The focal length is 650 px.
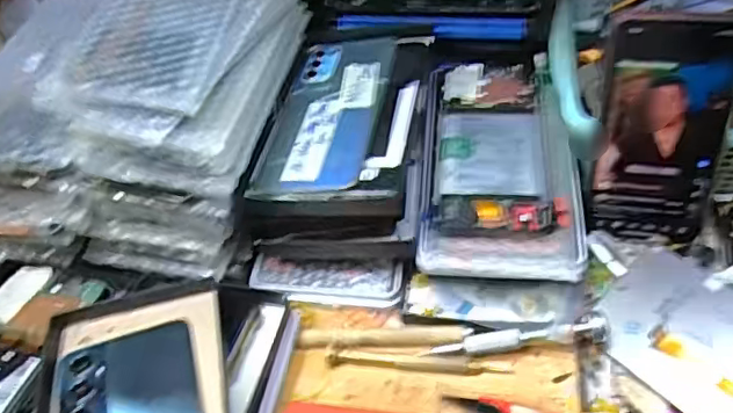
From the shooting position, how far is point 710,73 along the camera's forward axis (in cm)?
37.1

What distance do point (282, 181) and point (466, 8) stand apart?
0.198 metres

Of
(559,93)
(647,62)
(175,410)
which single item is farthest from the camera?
(559,93)

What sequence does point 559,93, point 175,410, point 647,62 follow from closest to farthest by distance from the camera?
point 175,410 → point 647,62 → point 559,93

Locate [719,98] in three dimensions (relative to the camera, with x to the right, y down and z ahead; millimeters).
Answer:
(203, -62, 375)

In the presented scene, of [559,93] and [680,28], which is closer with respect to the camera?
[680,28]

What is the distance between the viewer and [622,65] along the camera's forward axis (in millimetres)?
378

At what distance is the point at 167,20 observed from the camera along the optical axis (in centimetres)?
38.1

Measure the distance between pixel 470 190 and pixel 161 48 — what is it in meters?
0.199

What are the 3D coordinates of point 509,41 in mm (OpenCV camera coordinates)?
(105, -121, 477)

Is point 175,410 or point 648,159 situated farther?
point 648,159

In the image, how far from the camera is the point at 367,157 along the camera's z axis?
398 millimetres

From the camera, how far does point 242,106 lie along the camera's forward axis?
380 millimetres

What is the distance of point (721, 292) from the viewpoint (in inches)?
14.41

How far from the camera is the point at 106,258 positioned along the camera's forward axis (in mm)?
431

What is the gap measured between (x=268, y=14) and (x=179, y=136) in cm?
11.2

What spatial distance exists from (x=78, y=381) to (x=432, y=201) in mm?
226

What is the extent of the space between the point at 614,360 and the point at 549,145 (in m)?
0.140

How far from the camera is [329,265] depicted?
1.426ft

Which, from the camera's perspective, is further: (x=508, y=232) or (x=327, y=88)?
(x=327, y=88)

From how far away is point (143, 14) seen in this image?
1.256 ft

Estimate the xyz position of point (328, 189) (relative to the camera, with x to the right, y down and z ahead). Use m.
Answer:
(-0.022, -0.010, 0.383)

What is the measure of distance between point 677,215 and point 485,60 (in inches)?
6.77
